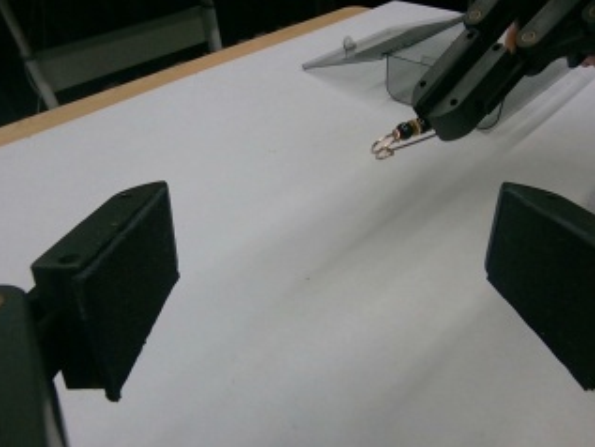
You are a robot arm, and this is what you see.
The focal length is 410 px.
camera depth of the spot at x=376, y=314 - 232 millimeters
the spot at x=190, y=36 camera distance - 1765 millimeters
the spot at x=222, y=169 camera distance - 354 millimeters
the spot at x=224, y=215 depth estimate - 309 millimeters
range delta the spot at x=518, y=151 minus the spot at x=475, y=327 - 122 millimeters
the spot at x=376, y=314 to the spot at x=190, y=36 straight line - 1830 millimeters
